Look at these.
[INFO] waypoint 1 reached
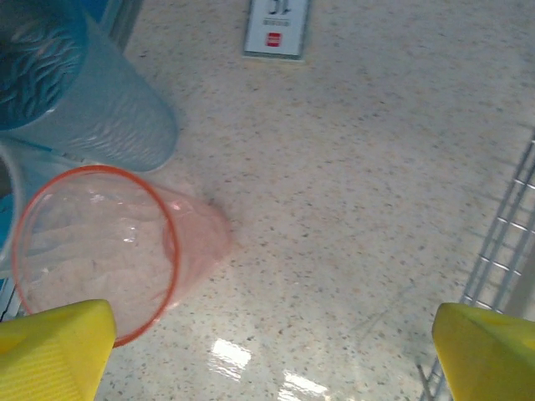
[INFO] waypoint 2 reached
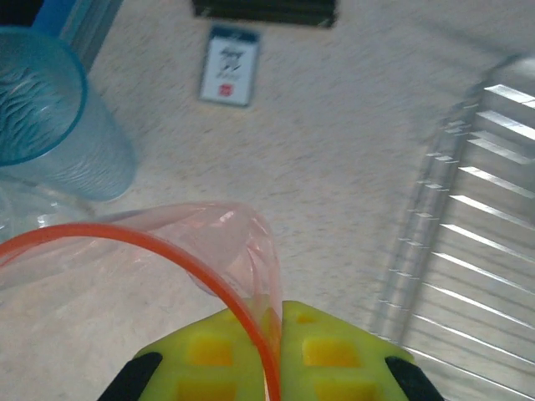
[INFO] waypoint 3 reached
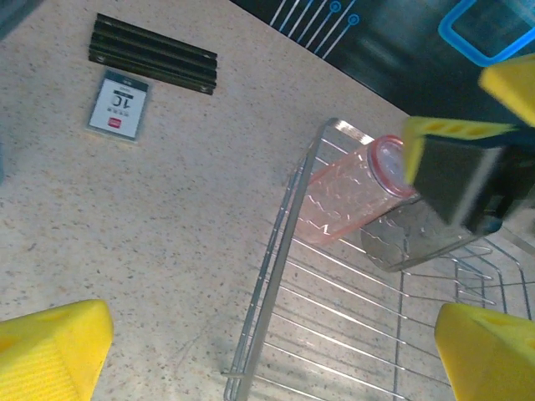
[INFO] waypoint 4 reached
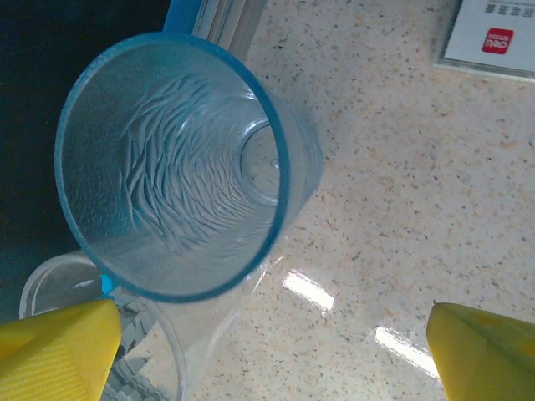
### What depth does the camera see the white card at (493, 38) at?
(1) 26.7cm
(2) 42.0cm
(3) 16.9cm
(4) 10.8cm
3

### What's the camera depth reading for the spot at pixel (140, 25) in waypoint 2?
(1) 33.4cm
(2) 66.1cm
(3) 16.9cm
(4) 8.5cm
1

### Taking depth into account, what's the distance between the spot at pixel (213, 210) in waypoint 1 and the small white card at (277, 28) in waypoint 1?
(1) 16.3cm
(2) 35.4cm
1

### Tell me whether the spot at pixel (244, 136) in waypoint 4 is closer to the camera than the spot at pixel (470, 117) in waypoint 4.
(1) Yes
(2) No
2

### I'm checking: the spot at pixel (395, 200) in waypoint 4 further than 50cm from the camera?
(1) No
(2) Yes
1

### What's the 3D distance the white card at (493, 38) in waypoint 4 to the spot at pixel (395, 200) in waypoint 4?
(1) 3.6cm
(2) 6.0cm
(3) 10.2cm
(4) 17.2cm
3

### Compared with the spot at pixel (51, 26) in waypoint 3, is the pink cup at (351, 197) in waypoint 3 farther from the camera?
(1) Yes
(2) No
2

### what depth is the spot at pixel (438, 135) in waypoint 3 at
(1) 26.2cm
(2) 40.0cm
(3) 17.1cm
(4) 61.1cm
3

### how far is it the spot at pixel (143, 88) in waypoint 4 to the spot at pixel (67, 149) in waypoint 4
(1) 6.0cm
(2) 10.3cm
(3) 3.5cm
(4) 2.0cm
3

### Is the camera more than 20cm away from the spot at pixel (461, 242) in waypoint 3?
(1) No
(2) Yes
2

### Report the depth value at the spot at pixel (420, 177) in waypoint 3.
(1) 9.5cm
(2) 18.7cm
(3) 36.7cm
2

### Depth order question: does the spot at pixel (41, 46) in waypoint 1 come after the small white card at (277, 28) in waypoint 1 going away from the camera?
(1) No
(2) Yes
1

